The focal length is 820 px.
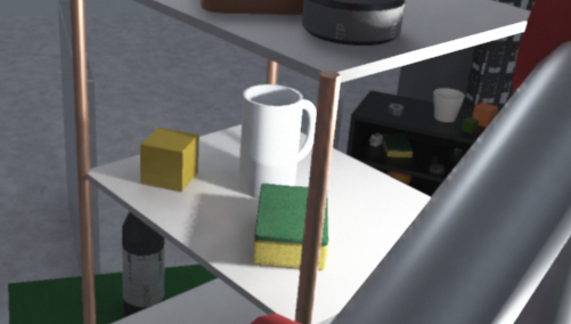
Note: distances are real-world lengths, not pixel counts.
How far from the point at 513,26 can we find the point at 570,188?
0.358m

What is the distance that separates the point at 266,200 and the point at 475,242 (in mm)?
465

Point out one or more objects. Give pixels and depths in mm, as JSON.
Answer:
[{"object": "can", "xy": [352, 11], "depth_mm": 671}, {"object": "sponge", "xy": [284, 226], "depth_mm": 820}, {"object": "bottle", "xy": [141, 266], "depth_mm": 1435}]

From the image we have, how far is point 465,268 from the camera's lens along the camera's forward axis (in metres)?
0.405

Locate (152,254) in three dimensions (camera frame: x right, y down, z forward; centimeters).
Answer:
(-23.4, 16.3, 143.1)

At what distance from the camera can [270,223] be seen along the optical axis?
2.704 feet

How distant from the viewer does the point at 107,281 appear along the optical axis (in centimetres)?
160.3

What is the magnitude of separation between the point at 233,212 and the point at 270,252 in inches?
4.39

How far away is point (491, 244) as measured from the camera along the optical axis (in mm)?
416

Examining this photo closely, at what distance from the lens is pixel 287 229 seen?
32.08 inches

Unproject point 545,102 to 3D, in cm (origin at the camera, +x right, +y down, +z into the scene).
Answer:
(14.7, -3.4, 48.0)

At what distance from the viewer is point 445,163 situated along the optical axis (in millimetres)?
2476

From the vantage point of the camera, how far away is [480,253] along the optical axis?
412mm

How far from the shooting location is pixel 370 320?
388mm
